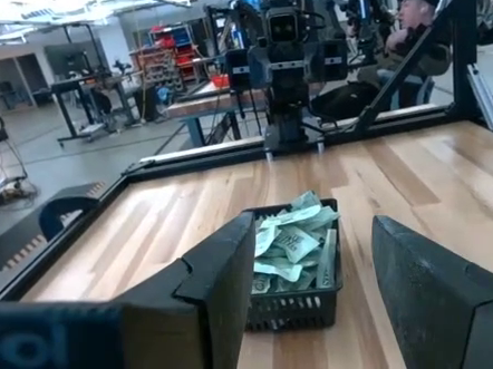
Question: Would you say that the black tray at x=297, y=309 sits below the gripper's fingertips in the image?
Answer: yes

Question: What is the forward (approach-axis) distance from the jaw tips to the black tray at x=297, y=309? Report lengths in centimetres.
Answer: 14.5 centimetres

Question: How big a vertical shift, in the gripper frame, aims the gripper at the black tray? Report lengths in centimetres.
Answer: 15.3 centimetres down

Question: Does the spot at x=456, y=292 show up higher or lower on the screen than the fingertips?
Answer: lower

